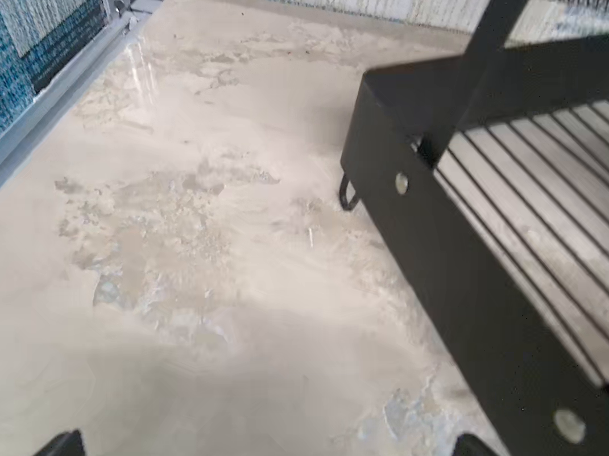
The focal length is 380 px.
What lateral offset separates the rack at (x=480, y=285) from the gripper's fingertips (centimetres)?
7.2 centimetres to the right.
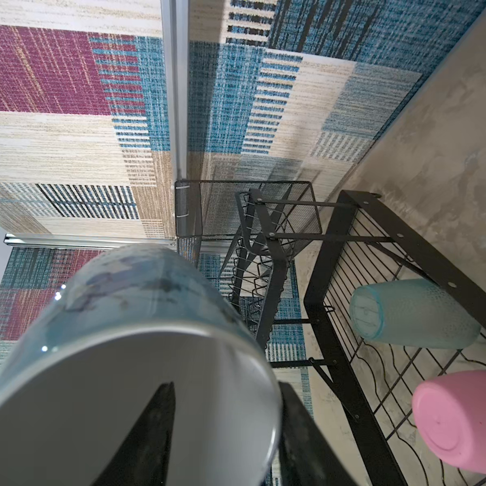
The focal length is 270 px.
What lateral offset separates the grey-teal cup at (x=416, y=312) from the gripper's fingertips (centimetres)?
21.0 centimetres to the right.
